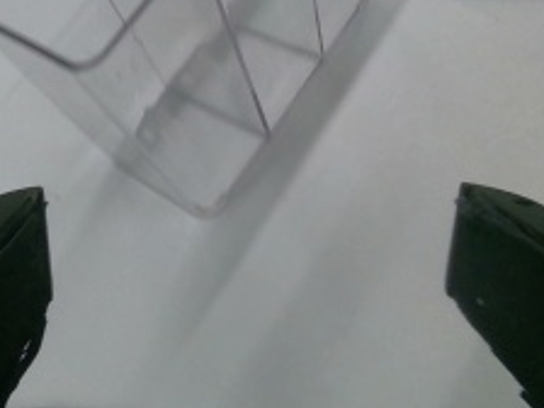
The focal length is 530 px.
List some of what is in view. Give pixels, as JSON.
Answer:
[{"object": "clear plastic organiser", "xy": [190, 40]}]

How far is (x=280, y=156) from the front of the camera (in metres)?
0.21

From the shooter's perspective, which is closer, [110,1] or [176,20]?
[176,20]

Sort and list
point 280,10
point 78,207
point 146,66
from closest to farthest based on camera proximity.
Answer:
1. point 146,66
2. point 280,10
3. point 78,207

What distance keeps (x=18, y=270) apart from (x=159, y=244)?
0.13m

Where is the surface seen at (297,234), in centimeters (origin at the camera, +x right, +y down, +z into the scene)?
(0.9, 1.1, 20.0)

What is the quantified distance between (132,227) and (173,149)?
6.0 cm

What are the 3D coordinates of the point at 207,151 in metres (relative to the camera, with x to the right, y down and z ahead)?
(-0.023, -0.019, 0.186)

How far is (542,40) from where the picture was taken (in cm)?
21.3

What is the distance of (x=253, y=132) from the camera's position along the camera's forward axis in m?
0.20

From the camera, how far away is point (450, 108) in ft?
0.69

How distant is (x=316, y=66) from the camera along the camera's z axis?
226 millimetres

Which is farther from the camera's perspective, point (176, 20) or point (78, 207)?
point (78, 207)

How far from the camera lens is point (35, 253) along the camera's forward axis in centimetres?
8.5

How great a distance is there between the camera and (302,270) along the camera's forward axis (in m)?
0.20

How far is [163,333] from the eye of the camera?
0.20 m

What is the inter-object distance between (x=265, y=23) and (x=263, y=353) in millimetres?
112
